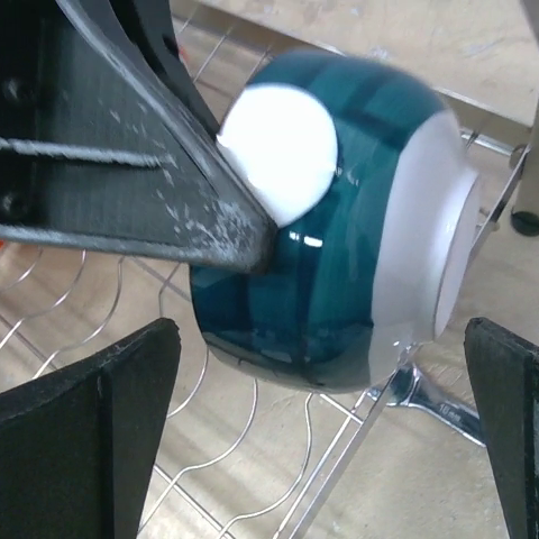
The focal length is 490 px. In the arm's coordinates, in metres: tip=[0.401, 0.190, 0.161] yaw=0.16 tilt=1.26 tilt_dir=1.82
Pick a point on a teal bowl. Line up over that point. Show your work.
Teal bowl: at (316, 325)
Going straight down, the gripper lands at: (321, 327)
Gap right in the image ≈ 0.005 m
Gap up in the image ≈ -0.005 m
Image right, in the arm's axes = (cos(yaw), sin(yaw)) = (cos(0.16), sin(0.16)) = (0.987, 0.159)
Image up, in the arm's axes = (-sin(yaw), cos(yaw)) = (-0.159, 0.987)
Move = gap right × image right + gap up × image up = 0.005 × (0.987, 0.159) + (-0.005) × (-0.159, 0.987) = (0.006, -0.004) m
Goal = tip + move = (0.401, 0.190) + (0.006, -0.004) = (0.407, 0.186) m
Length of the move = √(0.006² + (-0.004)²) = 0.007 m
Lined up before moving (within 0.02 m)? 0.007 < 0.02, so yes
